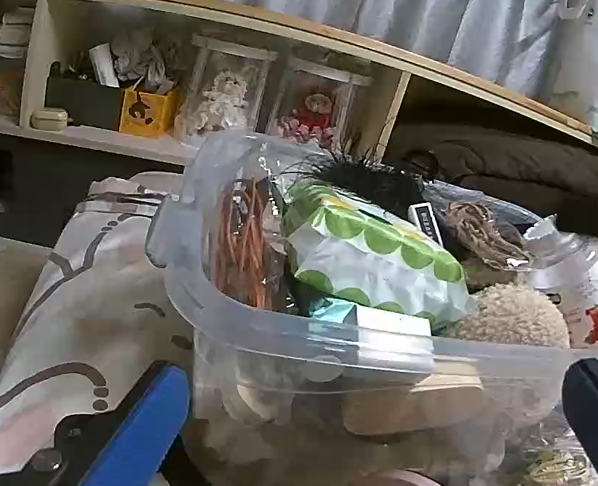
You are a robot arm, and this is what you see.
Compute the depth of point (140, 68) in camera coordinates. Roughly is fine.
81 centimetres
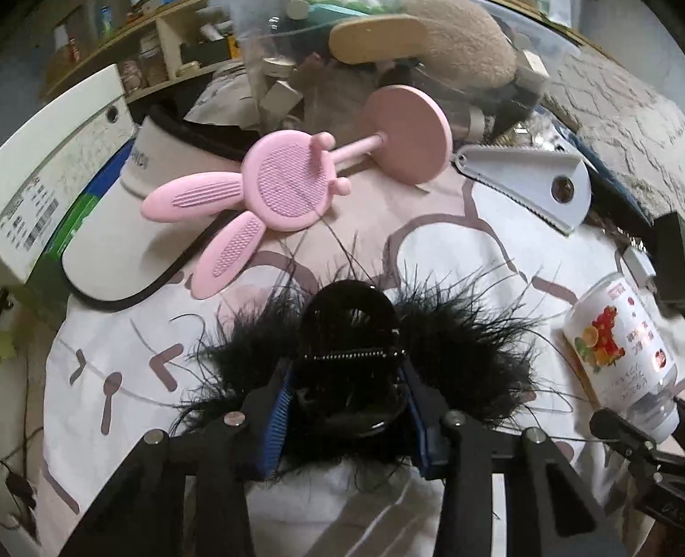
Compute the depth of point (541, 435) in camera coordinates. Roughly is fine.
6 centimetres
